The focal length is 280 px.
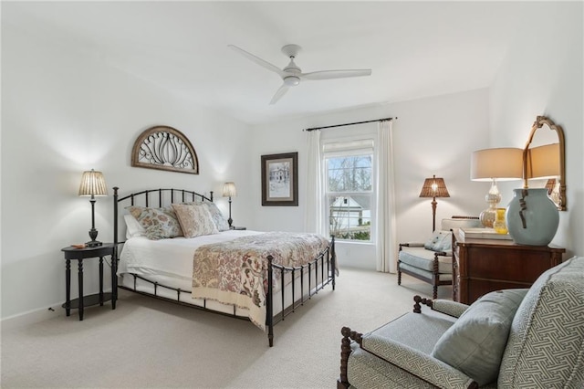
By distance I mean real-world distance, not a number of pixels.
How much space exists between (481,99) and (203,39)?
3875 mm

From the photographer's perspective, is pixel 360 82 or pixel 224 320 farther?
pixel 360 82

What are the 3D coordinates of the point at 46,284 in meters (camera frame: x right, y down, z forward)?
(-2.52, 0.92, 2.91)

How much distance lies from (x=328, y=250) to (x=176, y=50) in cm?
296

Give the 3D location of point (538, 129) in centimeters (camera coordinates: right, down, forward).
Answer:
(188, -50, 216)

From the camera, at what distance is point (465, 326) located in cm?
108

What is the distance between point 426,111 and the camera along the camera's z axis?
4.50 m

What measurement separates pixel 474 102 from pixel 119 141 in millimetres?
4967

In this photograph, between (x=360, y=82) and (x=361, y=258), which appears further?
(x=361, y=258)

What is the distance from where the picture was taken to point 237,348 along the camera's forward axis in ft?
7.73

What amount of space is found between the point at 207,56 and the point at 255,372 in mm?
3101

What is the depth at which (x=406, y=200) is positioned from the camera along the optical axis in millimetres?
4648

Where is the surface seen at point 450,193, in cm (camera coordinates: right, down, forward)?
(243, -2, 435)

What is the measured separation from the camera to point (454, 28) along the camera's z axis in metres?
2.67

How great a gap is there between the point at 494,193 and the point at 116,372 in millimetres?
3280

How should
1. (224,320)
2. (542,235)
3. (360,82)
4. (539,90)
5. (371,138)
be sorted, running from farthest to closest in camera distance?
(371,138) → (360,82) → (224,320) → (539,90) → (542,235)

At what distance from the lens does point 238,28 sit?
2.64 m

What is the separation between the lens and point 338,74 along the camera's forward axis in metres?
2.79

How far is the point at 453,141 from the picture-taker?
14.2ft

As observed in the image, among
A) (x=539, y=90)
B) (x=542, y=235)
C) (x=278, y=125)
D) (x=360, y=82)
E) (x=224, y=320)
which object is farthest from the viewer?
(x=278, y=125)

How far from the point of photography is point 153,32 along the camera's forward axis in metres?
2.70

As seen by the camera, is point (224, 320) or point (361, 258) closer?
point (224, 320)

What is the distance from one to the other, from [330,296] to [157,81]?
3694mm
